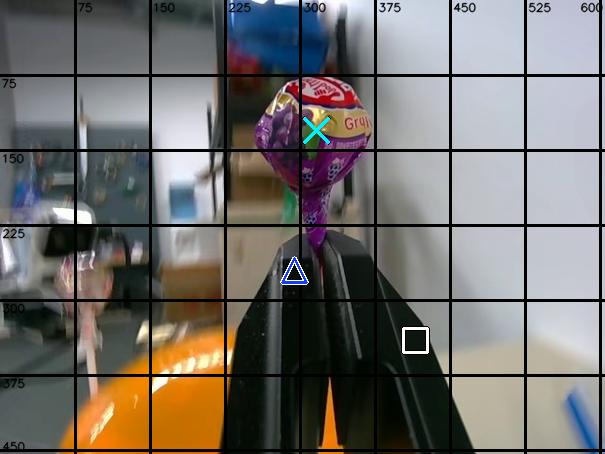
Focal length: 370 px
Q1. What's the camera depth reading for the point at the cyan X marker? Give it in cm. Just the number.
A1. 8.7

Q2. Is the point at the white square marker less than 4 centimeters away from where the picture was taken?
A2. no

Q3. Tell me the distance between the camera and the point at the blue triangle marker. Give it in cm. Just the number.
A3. 7.4

